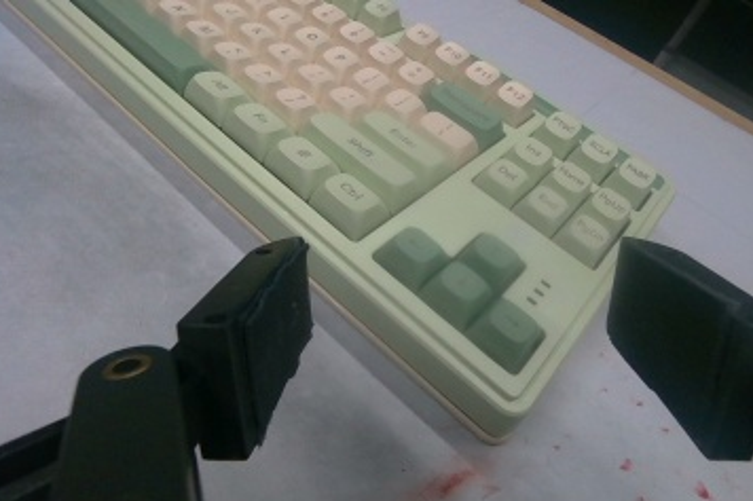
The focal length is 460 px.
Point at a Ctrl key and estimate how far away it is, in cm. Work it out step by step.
Pixel: (345, 201)
Opposite edges: (325, 181), (373, 229)
Size in pixels = √((373 - 325)² + (229 - 181)²) = 68 px
True size ≈ 2.3 cm
Distance = focal length · true size / size in pixels = 460 · 2.3 / 68 = 15.6 cm
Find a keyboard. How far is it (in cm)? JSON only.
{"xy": [366, 138], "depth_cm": 17.8}
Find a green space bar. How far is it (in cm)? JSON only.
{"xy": [130, 26], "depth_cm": 18.0}
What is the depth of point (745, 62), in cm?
130.0
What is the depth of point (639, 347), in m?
0.089
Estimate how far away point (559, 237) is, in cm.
16.9
